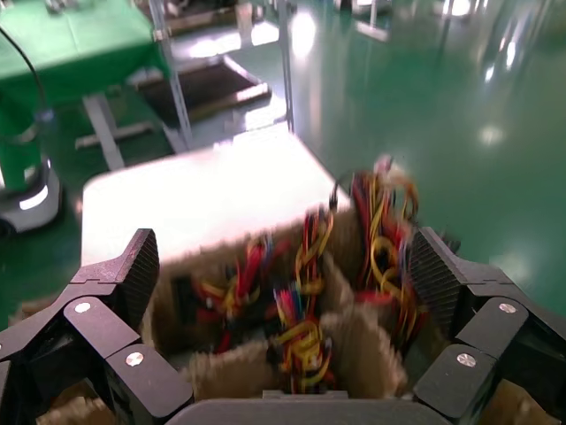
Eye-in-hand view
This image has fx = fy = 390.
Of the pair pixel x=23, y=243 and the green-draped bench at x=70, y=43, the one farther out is pixel x=23, y=243.
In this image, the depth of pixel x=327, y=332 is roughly 35 cm.
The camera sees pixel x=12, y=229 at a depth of 168 cm.
